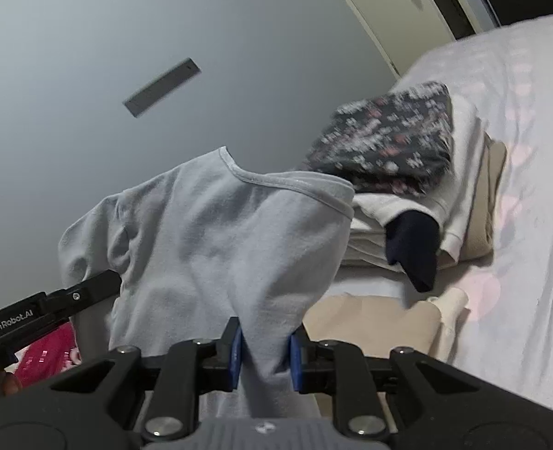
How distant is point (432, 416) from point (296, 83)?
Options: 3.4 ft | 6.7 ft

6.7 ft

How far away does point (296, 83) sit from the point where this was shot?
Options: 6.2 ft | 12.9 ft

6.2 ft

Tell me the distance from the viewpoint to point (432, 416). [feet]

0.2 ft

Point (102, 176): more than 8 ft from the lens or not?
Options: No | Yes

No

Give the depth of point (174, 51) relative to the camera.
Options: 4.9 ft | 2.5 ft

4.9 ft

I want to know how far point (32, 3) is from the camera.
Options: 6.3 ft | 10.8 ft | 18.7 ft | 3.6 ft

3.6 ft

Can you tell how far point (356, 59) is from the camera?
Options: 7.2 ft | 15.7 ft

7.2 ft

